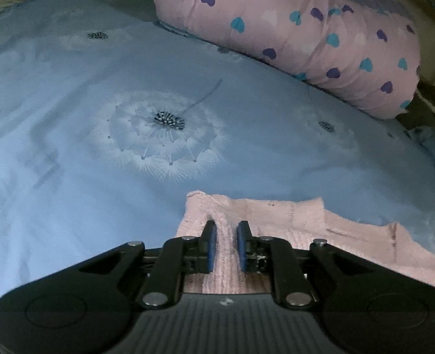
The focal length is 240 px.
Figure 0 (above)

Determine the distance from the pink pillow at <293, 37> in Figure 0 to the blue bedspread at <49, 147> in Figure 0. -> 603mm.
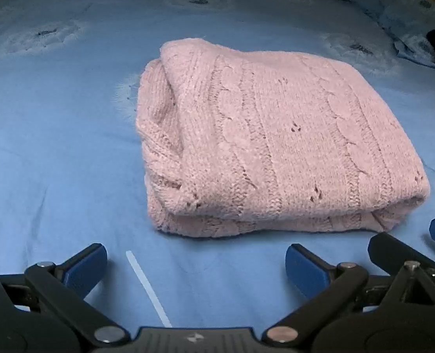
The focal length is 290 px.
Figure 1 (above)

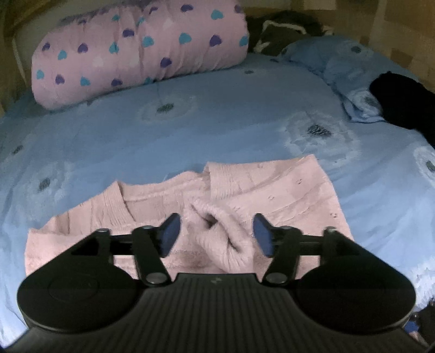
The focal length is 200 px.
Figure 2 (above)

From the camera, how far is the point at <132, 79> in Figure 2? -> 615mm.
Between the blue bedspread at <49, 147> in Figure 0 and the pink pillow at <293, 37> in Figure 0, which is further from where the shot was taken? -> The pink pillow.
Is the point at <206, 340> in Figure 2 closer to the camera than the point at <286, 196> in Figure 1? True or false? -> True.
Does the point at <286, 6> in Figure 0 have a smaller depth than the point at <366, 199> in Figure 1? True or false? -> False.
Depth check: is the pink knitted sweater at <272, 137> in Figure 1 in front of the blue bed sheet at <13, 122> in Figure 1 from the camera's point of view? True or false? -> True.
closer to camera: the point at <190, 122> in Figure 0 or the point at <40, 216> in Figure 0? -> The point at <40, 216> in Figure 0.
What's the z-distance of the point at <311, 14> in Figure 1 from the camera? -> 626mm.
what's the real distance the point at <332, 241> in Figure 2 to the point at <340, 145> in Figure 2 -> 317mm.
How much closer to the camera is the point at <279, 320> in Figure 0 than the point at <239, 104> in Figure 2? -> 430mm.
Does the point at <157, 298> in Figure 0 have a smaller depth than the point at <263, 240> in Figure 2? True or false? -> True.
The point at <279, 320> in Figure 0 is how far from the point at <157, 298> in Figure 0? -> 34mm.
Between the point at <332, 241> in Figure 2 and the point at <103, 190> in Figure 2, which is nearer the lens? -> The point at <332, 241> in Figure 2.
